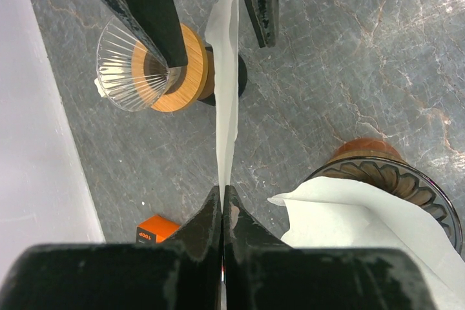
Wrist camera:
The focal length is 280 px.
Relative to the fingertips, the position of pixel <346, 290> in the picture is lower.
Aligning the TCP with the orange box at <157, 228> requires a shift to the left.
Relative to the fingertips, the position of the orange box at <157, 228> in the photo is lower.
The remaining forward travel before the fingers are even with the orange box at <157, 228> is 14 cm.
